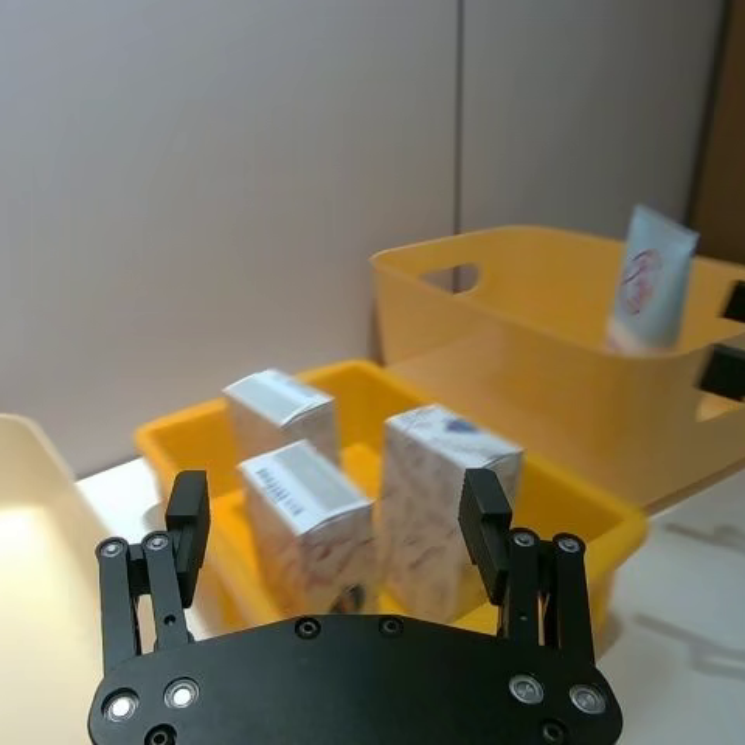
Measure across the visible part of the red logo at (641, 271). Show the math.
Real size ≈ 3.6 cm
Opposite edges: (629, 309), (648, 250)
Apparent size = sqrt((648 - 629)^2 + (309 - 250)^2) = 62 px
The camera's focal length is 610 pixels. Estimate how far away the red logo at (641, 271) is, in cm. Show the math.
Depth = focal length * real size / apparent size = 610 * 3.6 / 62 = 35.4 cm
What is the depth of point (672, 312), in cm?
34.8
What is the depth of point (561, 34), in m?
0.610
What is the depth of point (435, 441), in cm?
28.8
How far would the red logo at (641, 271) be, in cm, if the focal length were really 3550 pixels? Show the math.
Depth = focal length * real size / apparent size = 3550 * 3.6 / 62 = 206.1 cm
